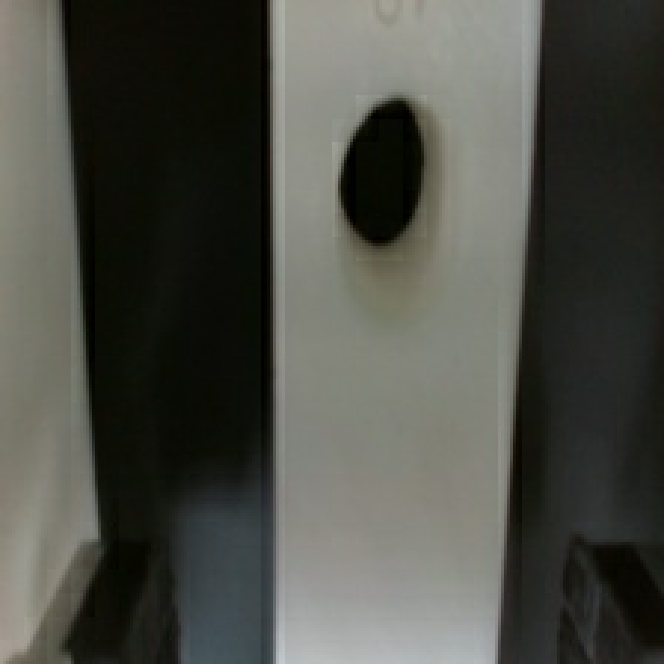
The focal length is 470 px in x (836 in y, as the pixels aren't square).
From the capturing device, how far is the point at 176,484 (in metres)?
0.095

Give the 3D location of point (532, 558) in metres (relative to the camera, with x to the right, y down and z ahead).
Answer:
(0.040, 0.027, 0.096)

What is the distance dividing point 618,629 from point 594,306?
0.034 m

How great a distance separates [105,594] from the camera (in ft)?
0.229

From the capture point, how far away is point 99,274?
0.088 metres

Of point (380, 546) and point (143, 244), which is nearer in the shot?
point (380, 546)

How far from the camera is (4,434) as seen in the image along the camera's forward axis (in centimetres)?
7.3

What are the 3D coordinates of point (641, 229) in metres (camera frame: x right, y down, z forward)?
(0.056, -0.010, 0.086)

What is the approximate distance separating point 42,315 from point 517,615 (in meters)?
0.097

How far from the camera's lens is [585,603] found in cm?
7.5

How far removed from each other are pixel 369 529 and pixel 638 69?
0.066 metres

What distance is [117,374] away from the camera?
91mm

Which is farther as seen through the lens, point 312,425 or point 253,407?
point 253,407

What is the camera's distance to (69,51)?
3.21 inches

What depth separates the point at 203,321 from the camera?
8.9 cm

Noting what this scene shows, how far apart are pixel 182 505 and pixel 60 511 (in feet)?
0.070

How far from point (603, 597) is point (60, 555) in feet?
0.304

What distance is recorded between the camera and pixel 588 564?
75 millimetres

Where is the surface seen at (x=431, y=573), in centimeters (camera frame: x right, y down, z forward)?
(1.3, 1.9, 6.3)

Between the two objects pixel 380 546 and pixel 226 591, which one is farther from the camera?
pixel 226 591
